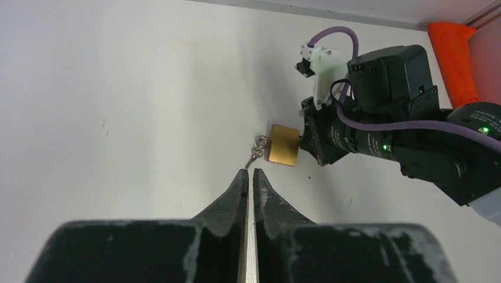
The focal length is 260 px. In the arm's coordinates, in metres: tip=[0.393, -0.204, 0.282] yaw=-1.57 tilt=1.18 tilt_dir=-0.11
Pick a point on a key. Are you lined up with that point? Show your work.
Key: pixel (255, 154)
Where the gripper would land if it went straight down: (208, 200)
Gap right in the image ~ 0.075 m
Gap up in the image ~ 0.079 m
Image right, in the arm's axes = (cos(yaw), sin(yaw)) = (cos(-1.57), sin(-1.57)) = (0.001, -1.000)
Image up, in the arm's axes = (-sin(yaw), cos(yaw)) = (1.000, 0.001)
Move = gap right * image right + gap up * image up = 0.075 * (0.001, -1.000) + 0.079 * (1.000, 0.001) = (0.079, -0.075) m
Goal = tip + move = (0.393, -0.204) + (0.079, -0.075) = (0.472, -0.279) m
Distance to move = sqrt(0.079**2 + (-0.075)**2) = 0.109 m
Lined up (within 0.02 m)? 0.109 >= 0.02, so no
